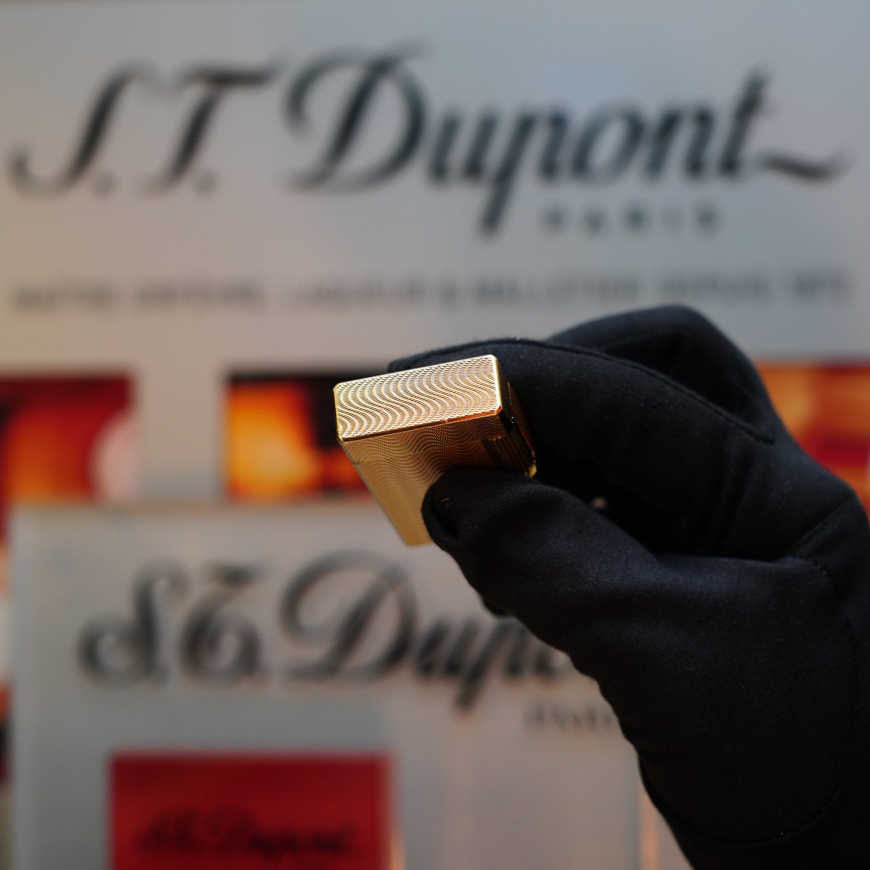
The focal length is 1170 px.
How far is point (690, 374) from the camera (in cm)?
31.8
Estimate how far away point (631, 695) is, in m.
0.267
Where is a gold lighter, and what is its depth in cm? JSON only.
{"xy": [429, 430], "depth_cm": 24.2}
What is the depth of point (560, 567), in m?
0.261
